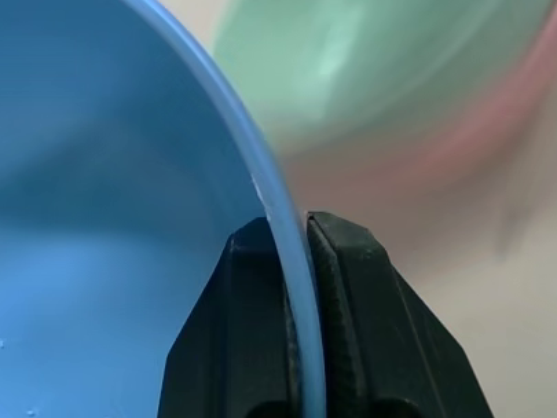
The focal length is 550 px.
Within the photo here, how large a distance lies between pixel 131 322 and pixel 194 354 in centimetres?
6.4

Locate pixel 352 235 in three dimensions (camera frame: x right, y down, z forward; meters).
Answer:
(0.010, 0.004, 0.078)

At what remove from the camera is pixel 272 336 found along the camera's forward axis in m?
0.065

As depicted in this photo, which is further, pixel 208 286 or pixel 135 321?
pixel 135 321

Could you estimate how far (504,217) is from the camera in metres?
0.200

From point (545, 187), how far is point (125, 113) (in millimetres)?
152

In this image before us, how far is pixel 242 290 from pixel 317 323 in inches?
0.40

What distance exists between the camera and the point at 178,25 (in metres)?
0.068

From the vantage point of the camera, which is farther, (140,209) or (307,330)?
(140,209)

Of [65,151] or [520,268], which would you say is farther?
[520,268]

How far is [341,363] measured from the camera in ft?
0.213

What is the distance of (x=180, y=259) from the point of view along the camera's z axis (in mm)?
117

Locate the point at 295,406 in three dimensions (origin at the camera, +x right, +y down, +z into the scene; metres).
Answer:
(0.002, 0.022, 0.062)

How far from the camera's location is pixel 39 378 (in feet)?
0.430

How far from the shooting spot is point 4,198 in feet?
0.428

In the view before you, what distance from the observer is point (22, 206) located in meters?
0.130

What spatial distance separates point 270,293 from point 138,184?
59mm

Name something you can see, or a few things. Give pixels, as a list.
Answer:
- pink bowl (488, 123)
